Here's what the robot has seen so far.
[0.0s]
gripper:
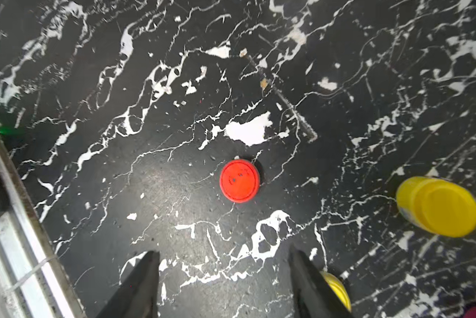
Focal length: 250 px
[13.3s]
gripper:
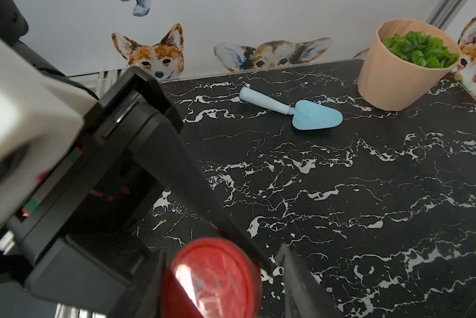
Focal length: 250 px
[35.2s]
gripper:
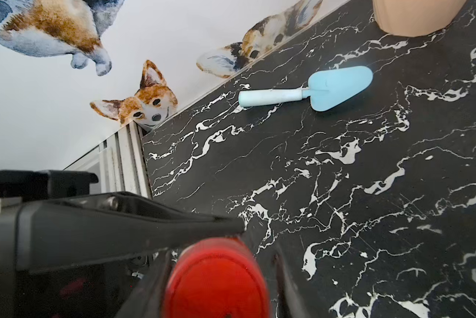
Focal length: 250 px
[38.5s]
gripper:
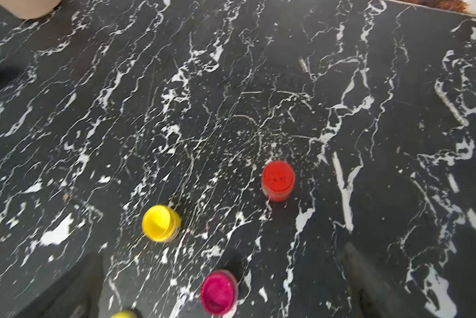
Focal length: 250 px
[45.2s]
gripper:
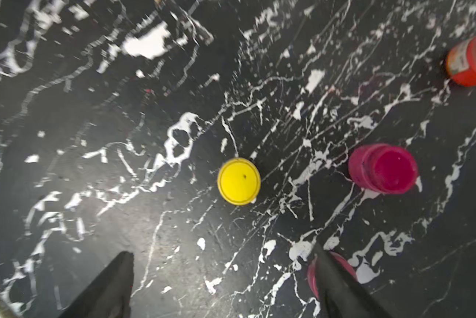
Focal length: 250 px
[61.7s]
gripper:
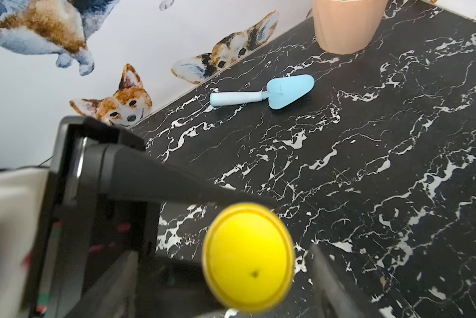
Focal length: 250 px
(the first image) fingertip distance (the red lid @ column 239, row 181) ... 10.8cm.
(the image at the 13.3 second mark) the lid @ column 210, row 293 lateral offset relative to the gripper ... Left 0.5cm.
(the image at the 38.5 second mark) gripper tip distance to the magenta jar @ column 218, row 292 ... 15.3cm.
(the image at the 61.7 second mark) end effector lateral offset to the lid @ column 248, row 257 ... Right 0.8cm.
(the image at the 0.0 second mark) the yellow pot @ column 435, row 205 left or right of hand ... Right.
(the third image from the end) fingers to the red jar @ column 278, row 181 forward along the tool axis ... 13.7cm.
